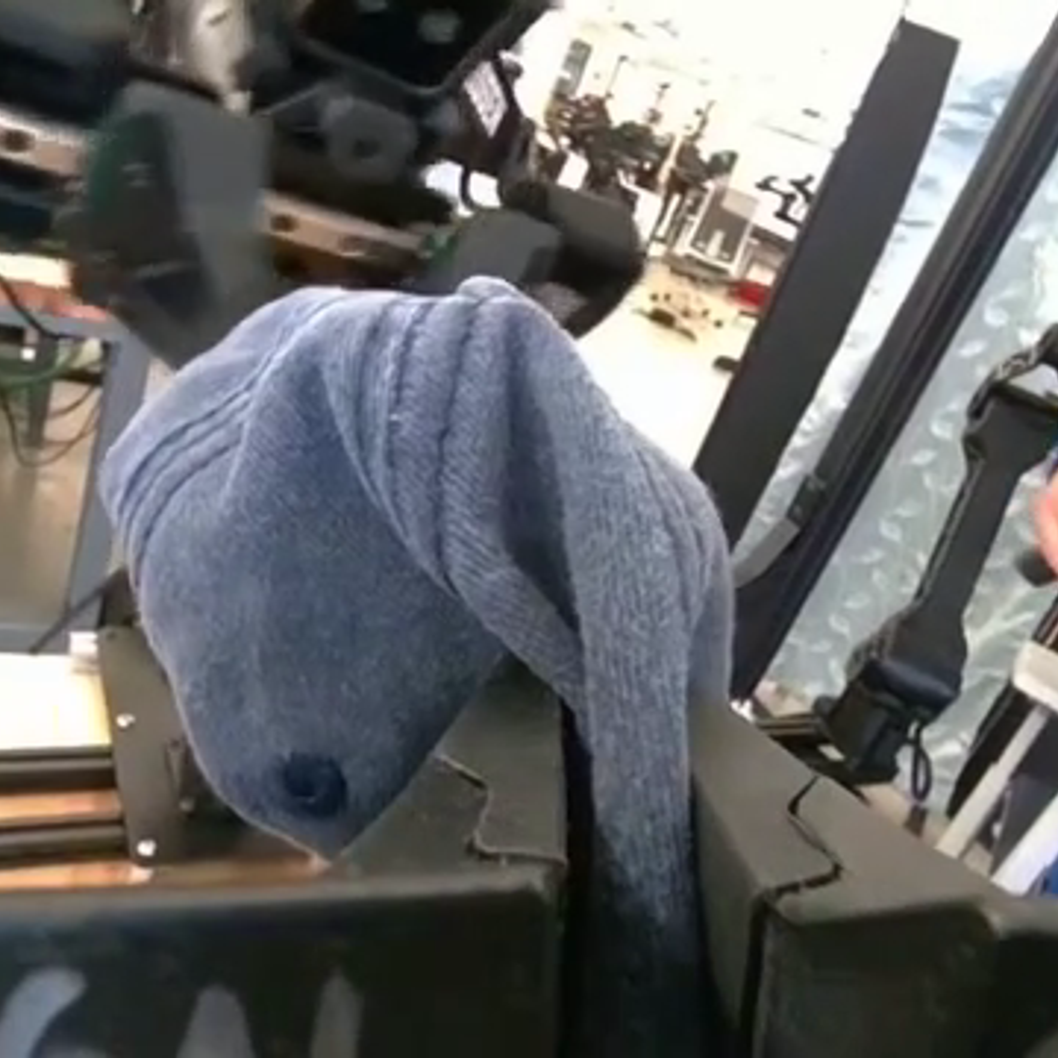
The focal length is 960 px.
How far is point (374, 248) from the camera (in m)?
0.254
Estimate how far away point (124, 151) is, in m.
0.203
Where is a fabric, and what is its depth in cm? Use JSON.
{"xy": [427, 559], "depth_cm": 9.9}
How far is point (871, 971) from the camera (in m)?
0.048
